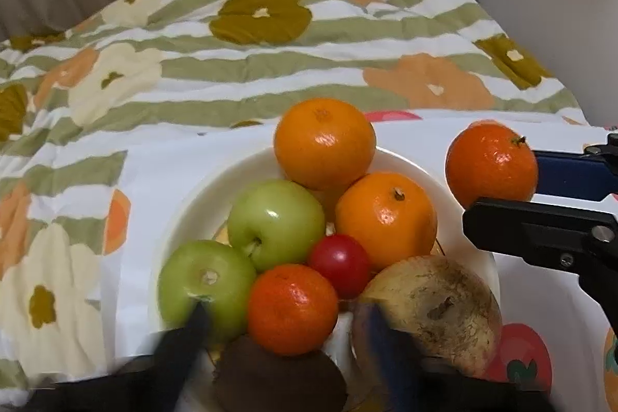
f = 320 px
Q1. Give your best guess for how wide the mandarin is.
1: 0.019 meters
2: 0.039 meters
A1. 2: 0.039 meters

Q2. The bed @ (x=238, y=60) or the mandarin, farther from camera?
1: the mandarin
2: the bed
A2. 2: the bed

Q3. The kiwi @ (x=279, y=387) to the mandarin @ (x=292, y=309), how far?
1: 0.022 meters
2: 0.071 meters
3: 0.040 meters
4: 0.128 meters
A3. 3: 0.040 meters

